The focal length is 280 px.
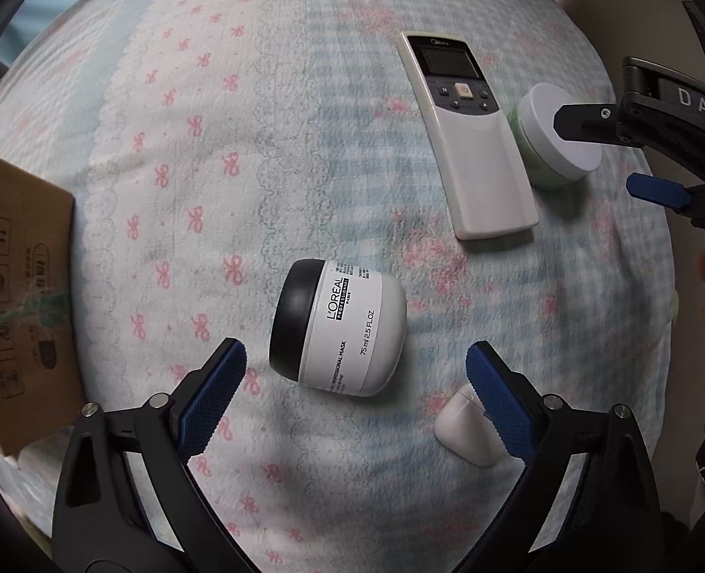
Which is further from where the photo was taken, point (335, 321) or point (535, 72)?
point (535, 72)

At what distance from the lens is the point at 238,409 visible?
0.14 m

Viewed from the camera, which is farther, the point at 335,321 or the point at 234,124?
the point at 234,124

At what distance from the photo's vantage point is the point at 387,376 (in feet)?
0.34

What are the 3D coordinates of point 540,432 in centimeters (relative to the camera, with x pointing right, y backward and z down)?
(5.1, -5.7, 4.1)

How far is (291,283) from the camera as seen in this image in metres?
0.10

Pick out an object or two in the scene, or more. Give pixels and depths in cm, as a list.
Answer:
- bedspread [220, 167]: 13.8 cm

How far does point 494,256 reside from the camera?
0.15 m

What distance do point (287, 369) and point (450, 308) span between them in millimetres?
92

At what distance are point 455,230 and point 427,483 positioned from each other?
155 mm

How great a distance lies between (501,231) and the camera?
0.14 m

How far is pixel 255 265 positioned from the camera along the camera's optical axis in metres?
0.14

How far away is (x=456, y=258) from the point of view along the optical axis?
148mm

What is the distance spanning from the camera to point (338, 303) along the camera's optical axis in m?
0.10

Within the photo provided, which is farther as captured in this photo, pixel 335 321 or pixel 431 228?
pixel 431 228

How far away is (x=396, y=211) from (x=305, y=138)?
0.214ft

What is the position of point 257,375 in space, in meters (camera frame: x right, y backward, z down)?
(-0.051, -0.140, 0.048)

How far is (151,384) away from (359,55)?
25.0cm
